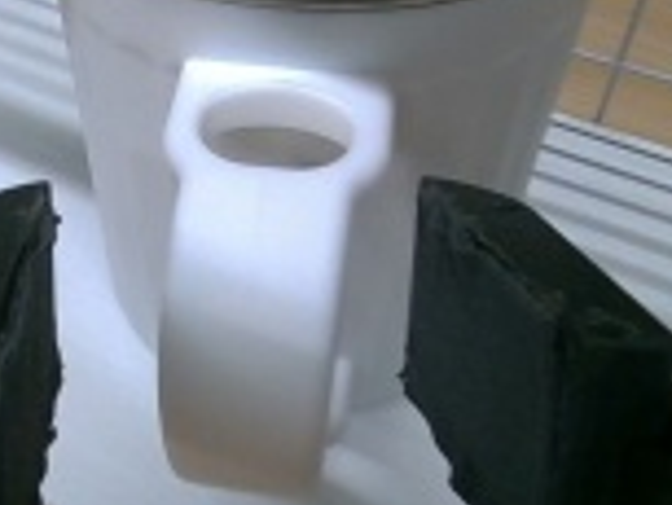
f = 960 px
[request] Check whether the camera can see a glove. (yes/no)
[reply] No
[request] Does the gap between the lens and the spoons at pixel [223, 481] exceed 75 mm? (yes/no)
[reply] I can't see the spoons here.
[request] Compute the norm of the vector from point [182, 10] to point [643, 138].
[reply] 169 mm
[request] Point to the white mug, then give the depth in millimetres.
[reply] [327, 10], 114 mm
